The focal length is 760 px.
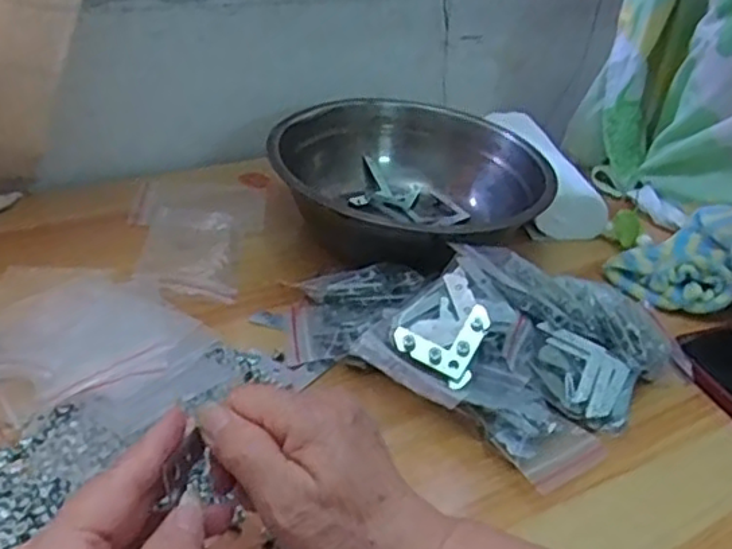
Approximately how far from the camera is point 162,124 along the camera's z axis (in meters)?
0.64

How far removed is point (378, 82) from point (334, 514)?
0.53 m

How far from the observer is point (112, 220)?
577 millimetres

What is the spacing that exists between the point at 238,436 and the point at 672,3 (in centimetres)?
53.9

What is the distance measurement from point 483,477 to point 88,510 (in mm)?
231

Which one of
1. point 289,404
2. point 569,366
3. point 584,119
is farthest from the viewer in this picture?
point 584,119

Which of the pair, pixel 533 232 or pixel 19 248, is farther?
pixel 533 232

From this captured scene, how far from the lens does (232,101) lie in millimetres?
670

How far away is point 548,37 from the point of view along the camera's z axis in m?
0.81

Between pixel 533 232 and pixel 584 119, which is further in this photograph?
pixel 584 119

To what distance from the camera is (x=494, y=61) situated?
2.629 ft

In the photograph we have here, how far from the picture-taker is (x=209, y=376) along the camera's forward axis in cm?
43.5

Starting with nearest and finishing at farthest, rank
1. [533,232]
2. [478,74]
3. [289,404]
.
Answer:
[289,404], [533,232], [478,74]

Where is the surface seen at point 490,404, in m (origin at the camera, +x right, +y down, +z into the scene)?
(0.070, 0.073, 0.426)

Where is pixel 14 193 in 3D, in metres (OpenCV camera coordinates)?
(-0.270, -0.062, 0.584)

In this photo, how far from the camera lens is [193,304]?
49.2cm

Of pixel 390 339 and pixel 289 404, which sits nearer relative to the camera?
pixel 289 404

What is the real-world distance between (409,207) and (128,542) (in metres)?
0.42

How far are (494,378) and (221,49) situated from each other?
1.247 feet

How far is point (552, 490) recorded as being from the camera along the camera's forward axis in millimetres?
405

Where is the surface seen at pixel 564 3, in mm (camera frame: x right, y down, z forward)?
(209, -286, 802)

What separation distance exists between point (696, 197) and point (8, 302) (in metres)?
0.54

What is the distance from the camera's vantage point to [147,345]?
42.6 cm
